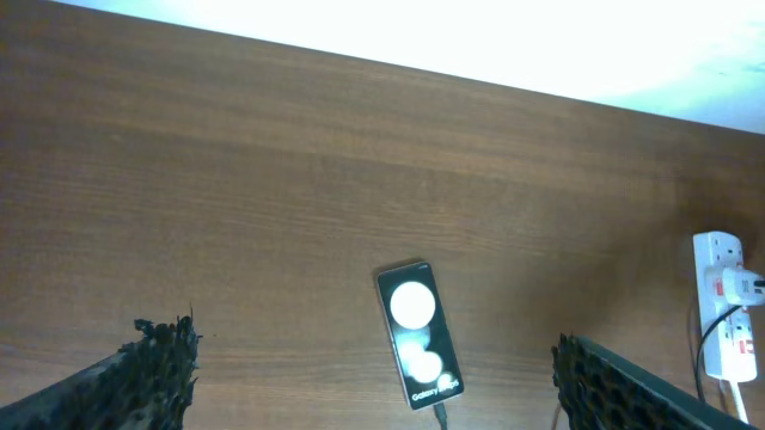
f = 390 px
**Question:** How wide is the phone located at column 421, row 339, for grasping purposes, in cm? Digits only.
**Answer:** 7.0

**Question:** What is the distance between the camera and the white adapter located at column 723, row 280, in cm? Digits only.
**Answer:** 52.4

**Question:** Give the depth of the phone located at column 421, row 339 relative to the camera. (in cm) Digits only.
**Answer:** 46.9

